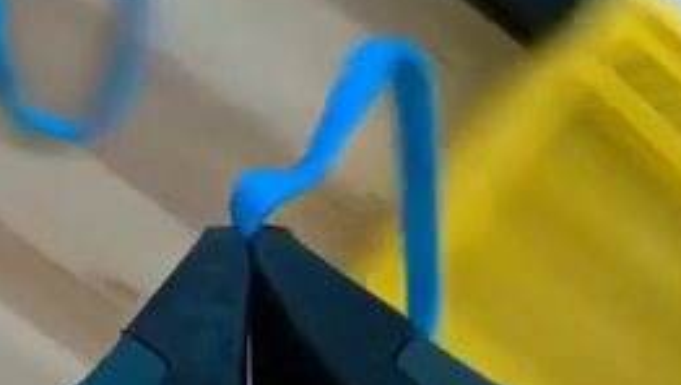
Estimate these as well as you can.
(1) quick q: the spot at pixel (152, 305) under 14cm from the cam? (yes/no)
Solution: Yes.
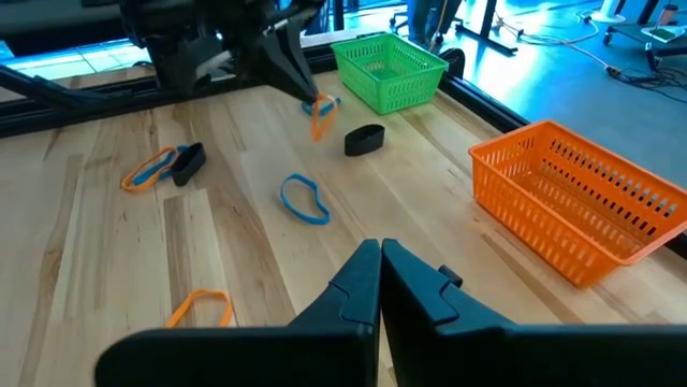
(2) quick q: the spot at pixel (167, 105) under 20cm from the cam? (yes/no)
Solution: No.
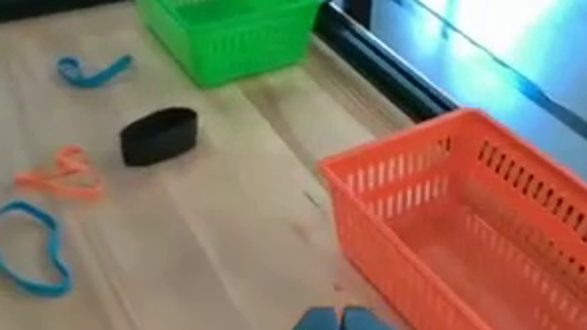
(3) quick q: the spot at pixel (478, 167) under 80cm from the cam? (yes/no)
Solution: Yes.
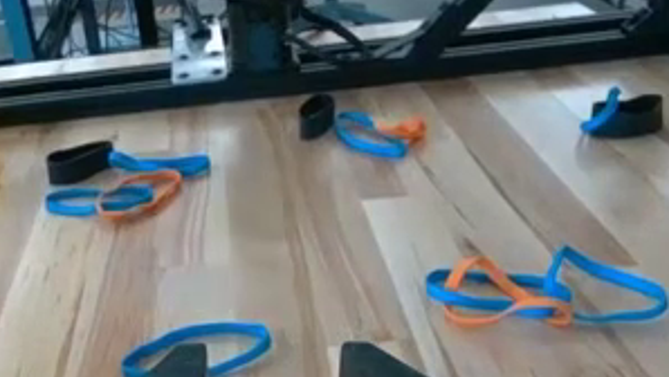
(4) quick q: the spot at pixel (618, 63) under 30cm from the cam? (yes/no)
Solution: No.
